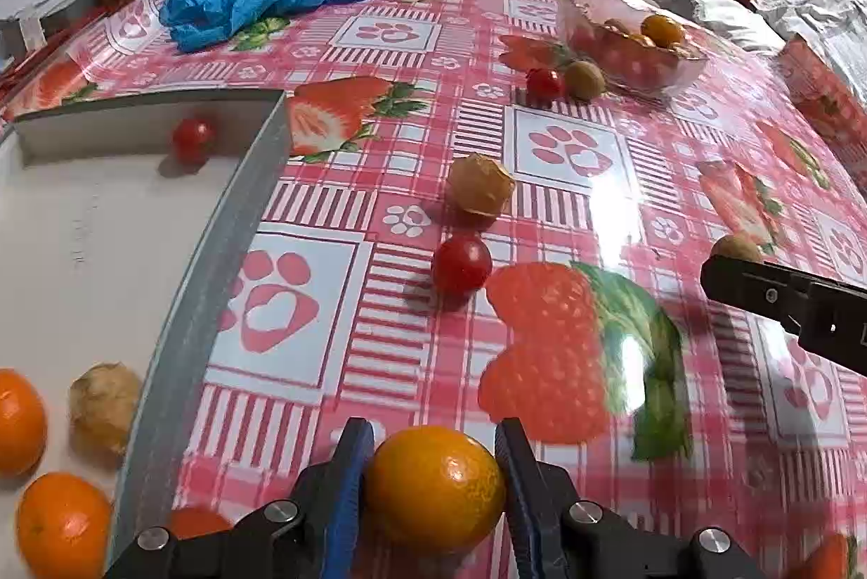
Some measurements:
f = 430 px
(1) If someone viewed this photo upside down, would the big orange at (431, 483) look higher than the small red fruit at (544, 86) to them?
Solution: Yes.
(2) If the cherry tomato at (463, 261) and the big orange at (431, 483) swapped places, would the cherry tomato at (463, 261) end up farther from the camera than it is now?
Solution: No.
(3) Would it be incorrect to say the small red fruit at (544, 86) sits farther from the lens than the big orange at (431, 483)?
Solution: No.
